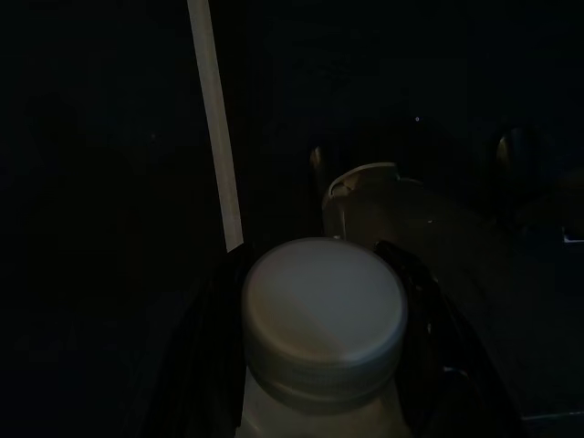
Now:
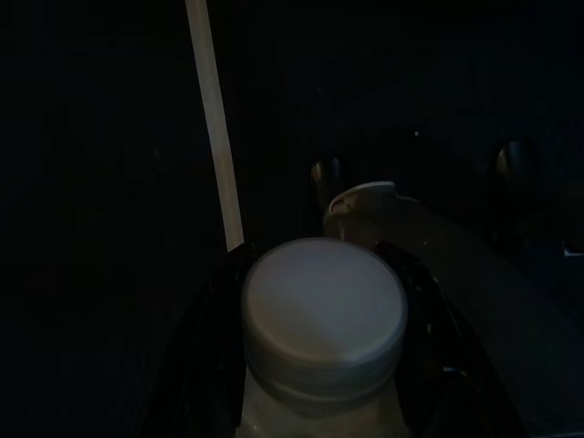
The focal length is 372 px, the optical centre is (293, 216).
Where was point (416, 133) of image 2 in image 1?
[417, 119]
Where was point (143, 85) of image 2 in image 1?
[143, 69]
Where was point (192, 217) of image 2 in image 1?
[191, 204]
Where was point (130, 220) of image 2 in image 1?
[129, 207]
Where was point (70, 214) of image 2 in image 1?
[68, 200]
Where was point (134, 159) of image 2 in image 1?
[133, 144]
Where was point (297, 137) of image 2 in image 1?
[298, 123]
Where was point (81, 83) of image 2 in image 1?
[80, 67]
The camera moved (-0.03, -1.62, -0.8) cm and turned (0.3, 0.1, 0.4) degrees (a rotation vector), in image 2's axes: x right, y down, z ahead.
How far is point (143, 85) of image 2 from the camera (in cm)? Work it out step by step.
In image 1: (143, 69)
Lens distortion: small
Corrected for the turn = (143, 69) rotated by (-0.3, -0.1, -0.4) degrees = (142, 72)
Disparity in y = 72 - 85 = -13 px
Pixels from centre = 72 - 216 = -144 px
Depth = (focal length × move down - pixels from centre × move ahead) / disparity = (372 × (-1.62) - (-144) × (-0.8)) / (-13) = (-602.64 - 115.2) / (-13) = -717.84 / (-13) = 55.2 cm
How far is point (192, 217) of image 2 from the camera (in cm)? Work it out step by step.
In image 1: (191, 204)
Lens distortion: small
Corrected for the turn = (191, 204) rotated by (-0.3, -0.1, -0.4) degrees = (190, 207)
Disparity in y = 207 - 217 = -10 px
Pixels from centre = 207 - 216 = -9 px
Depth = (focal length × move down - pixels from centre × move ahead) / disparity = (372 × (-1.62) - (-9) × (-0.8)) / (-10) = (-602.64 - 7.2) / (-10) = -609.84 / (-10) = 61.0 cm
